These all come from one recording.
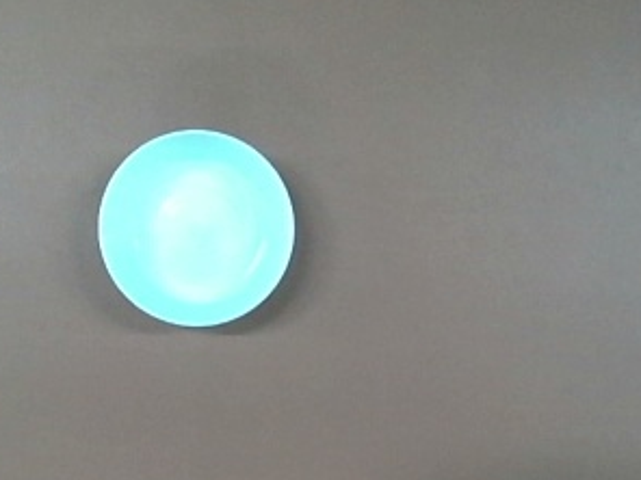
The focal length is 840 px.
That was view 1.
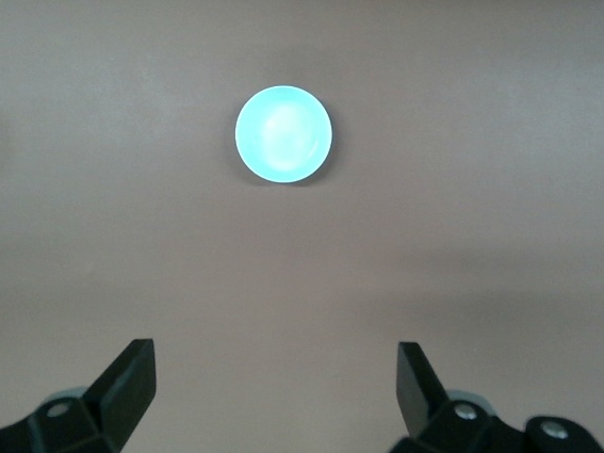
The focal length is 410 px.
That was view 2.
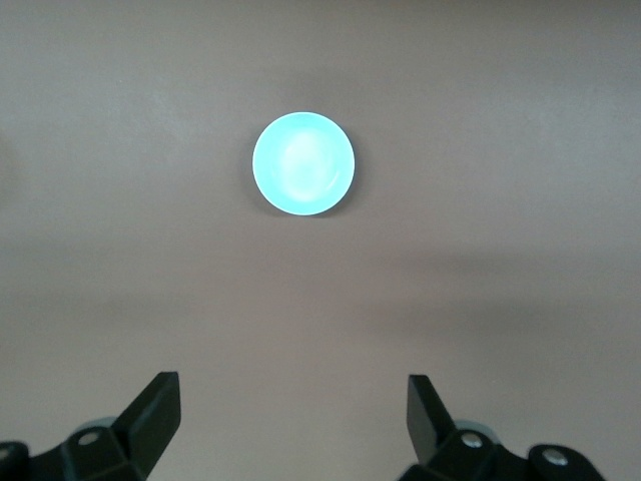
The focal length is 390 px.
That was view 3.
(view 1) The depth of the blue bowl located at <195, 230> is 0.544 m.
